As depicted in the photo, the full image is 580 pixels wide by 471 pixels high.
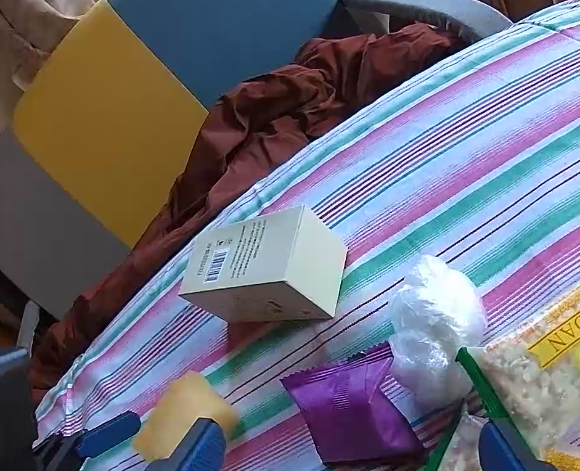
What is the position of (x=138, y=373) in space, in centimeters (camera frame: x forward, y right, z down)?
(32.1, -14.7, 12.2)

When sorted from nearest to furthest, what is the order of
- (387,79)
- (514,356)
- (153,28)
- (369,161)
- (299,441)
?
1. (514,356)
2. (299,441)
3. (369,161)
4. (387,79)
5. (153,28)

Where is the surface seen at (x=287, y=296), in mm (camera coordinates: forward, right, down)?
(212, -2, 34)

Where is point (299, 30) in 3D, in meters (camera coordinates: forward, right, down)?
(0.742, 0.002, -0.451)

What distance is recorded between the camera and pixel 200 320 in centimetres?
30.6

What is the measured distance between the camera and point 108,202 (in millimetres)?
860

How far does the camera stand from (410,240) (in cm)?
22.7

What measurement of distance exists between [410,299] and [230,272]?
0.365 ft

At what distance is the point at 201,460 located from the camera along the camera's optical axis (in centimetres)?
8.7

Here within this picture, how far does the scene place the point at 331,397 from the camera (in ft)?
0.498

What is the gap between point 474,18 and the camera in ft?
1.287

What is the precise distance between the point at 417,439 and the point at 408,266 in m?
0.102

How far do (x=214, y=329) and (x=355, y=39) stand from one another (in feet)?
1.470

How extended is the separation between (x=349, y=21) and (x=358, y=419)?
2.708ft

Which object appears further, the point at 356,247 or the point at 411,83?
the point at 411,83

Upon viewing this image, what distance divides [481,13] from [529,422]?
1.613 ft

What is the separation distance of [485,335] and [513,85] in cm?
21.5

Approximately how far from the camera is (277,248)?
215 millimetres

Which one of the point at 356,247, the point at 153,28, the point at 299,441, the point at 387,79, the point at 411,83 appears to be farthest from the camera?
the point at 153,28

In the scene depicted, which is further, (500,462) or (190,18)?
(190,18)

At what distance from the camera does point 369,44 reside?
0.462m

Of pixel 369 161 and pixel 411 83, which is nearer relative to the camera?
pixel 369 161

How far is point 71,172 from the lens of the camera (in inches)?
31.87
